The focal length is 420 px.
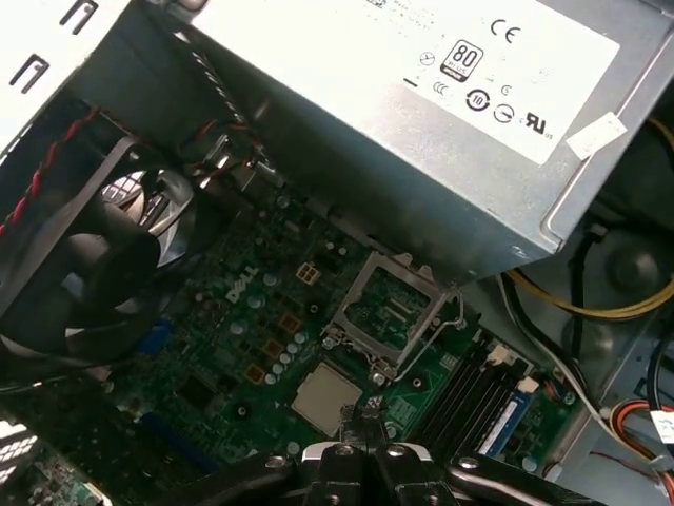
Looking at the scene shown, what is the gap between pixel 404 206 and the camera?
0.160 meters

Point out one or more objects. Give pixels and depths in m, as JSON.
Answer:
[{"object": "case fan", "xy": [84, 265], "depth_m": 0.149}, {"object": "power supply", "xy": [422, 106], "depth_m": 0.120}]

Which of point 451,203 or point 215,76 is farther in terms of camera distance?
point 215,76

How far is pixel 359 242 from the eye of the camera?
0.853ft

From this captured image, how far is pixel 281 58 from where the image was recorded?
12.6cm

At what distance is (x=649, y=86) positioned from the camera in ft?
0.377

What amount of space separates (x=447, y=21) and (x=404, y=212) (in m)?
0.070

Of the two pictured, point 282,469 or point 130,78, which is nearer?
point 282,469

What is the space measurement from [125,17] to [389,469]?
0.155 metres

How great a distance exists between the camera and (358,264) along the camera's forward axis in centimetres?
25.9

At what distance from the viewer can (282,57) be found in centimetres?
12.6

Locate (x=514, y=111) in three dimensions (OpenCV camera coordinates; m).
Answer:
(0.051, -0.042, 0.117)

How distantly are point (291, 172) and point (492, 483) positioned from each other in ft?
0.638

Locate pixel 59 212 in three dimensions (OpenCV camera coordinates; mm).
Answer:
(-83, -14, 124)

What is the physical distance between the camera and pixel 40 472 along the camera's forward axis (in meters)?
0.255

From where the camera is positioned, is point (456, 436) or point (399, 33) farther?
point (456, 436)

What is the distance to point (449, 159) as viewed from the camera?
0.118 metres

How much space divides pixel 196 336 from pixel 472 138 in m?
0.207
